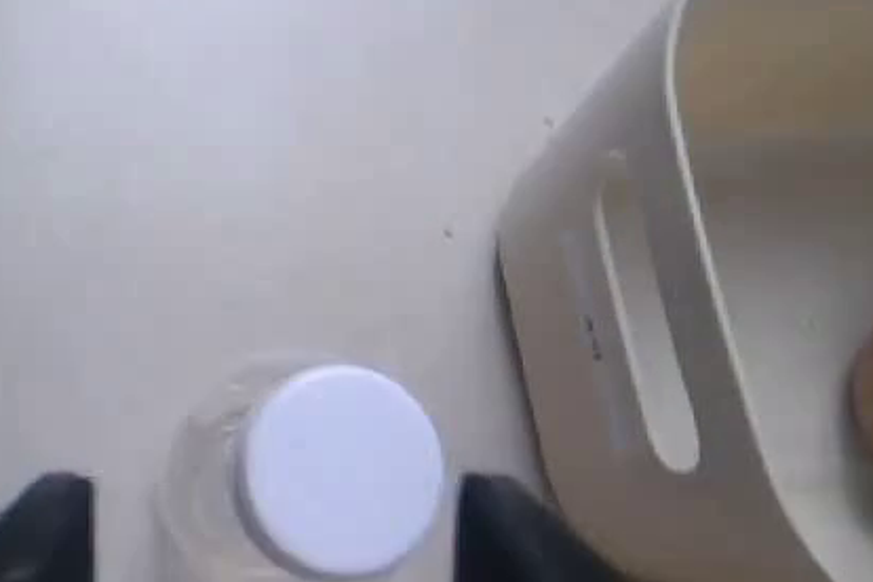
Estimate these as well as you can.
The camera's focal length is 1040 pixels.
how far away is the bottle at x=300, y=488 from the camera in this shot
Round it.
Answer: 7 inches
